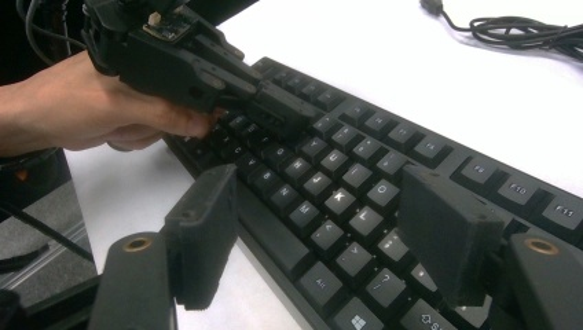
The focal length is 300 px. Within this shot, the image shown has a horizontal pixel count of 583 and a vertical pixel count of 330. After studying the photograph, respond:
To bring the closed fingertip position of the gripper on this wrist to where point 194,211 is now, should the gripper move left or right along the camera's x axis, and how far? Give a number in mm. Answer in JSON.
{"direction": "left", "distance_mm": 32}

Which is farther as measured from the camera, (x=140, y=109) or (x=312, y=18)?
(x=312, y=18)

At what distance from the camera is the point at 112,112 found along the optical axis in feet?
0.610

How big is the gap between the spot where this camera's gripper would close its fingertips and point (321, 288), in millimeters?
60

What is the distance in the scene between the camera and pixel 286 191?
0.182 metres

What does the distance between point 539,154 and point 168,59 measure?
0.220m

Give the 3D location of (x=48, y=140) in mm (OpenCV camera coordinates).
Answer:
(-168, -17, 206)

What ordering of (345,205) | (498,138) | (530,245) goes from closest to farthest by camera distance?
1. (530,245)
2. (345,205)
3. (498,138)

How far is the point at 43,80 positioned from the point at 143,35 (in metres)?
0.094

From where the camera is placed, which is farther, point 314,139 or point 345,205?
point 314,139

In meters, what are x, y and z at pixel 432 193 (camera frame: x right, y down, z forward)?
(0.038, 0.008, 0.080)

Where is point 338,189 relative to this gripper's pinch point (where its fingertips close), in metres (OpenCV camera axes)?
(0.019, 0.007, 0.060)

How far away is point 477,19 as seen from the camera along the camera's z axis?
0.852ft

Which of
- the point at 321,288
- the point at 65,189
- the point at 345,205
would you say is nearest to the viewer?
the point at 321,288

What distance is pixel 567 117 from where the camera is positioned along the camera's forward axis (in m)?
0.187

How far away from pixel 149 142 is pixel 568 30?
317 millimetres

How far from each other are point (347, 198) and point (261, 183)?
0.056 metres

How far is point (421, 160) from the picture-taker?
172 mm

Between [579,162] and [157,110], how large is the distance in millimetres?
245

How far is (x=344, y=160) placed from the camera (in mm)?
184

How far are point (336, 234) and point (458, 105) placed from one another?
0.465 ft

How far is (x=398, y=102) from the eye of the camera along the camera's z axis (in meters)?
0.235

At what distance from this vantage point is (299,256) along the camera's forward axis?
155 millimetres

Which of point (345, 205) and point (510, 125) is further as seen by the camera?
point (510, 125)

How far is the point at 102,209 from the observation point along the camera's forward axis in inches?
9.71

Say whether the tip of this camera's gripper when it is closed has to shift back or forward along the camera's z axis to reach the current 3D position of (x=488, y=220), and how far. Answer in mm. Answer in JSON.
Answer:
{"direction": "back", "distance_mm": 47}

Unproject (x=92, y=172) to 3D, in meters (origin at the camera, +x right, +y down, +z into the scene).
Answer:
(-0.189, 0.007, 0.283)
